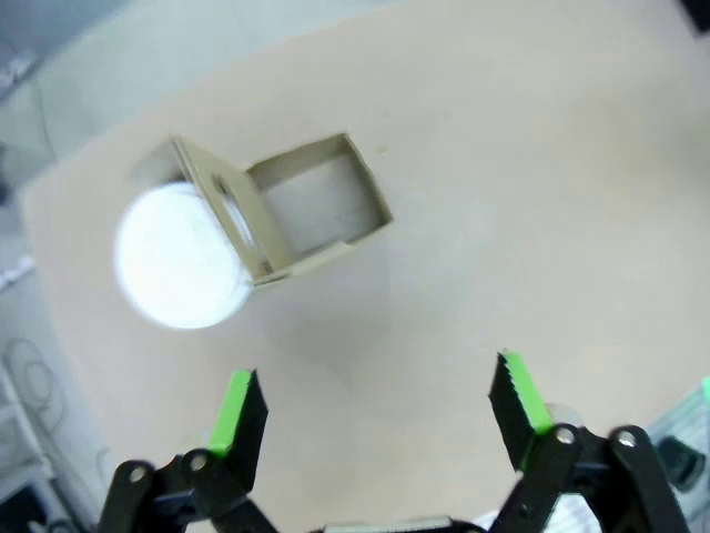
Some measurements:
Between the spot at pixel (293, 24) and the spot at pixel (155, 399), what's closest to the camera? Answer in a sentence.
Looking at the spot at pixel (293, 24) and the spot at pixel (155, 399), the camera sits closer to the spot at pixel (155, 399).

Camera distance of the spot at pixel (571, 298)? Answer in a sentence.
The distance from the camera to the spot at pixel (571, 298) comes out to 40.1 cm.

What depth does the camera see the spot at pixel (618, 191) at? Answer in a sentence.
The camera sees the spot at pixel (618, 191) at a depth of 39.5 cm.

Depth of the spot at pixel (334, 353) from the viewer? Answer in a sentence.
The distance from the camera to the spot at pixel (334, 353) comes out to 40.5 cm.

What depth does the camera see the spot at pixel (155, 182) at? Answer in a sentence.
In this image, the depth of the spot at pixel (155, 182) is roughly 39.7 cm.

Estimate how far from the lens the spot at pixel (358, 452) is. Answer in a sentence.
Looking through the camera, the spot at pixel (358, 452) is about 41.1 cm away.

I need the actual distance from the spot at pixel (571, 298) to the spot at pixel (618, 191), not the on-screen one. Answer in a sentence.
As the crow flies, the spot at pixel (571, 298) to the spot at pixel (618, 191) is 14.1 cm.

